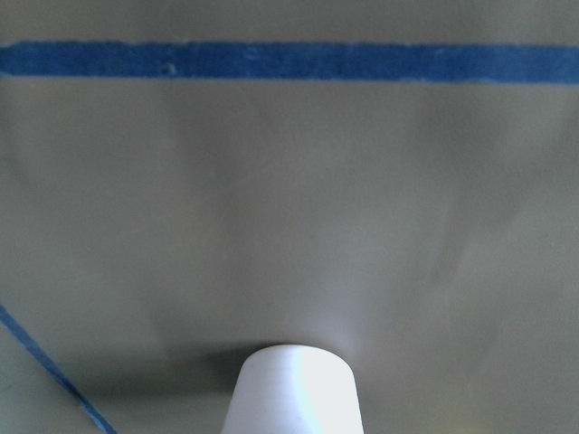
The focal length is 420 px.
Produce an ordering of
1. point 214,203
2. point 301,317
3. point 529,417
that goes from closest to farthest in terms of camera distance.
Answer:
point 214,203
point 301,317
point 529,417

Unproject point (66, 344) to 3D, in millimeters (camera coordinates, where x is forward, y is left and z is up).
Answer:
(222, 119, -68)

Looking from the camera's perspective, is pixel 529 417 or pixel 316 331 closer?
pixel 316 331

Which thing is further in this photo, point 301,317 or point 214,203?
point 301,317

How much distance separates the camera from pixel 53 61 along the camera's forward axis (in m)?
0.11

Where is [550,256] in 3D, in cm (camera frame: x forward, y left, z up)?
(14.6, -9.1, -1.4)

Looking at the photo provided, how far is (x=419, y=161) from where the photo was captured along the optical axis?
0.12 meters

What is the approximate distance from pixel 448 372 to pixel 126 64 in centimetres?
19.9

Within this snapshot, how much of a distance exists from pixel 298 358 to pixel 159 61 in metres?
0.14

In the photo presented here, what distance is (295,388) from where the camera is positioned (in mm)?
183

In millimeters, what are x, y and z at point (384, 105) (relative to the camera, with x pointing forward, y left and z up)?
(110, -25, 29)

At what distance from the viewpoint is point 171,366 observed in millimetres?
232

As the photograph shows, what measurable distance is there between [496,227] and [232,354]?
0.14 m

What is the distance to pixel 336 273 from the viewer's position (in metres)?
0.16

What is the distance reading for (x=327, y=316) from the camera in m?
0.18

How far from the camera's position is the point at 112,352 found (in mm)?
225

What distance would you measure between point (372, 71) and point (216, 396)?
22.2 cm

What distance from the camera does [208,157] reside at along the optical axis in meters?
0.13

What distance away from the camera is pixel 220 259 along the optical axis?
0.16 metres

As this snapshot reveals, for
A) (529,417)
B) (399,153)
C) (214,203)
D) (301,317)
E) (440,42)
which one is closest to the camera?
(440,42)

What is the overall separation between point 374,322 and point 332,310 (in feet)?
0.07

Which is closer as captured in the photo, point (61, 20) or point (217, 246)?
point (61, 20)

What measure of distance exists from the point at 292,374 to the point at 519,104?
0.14m
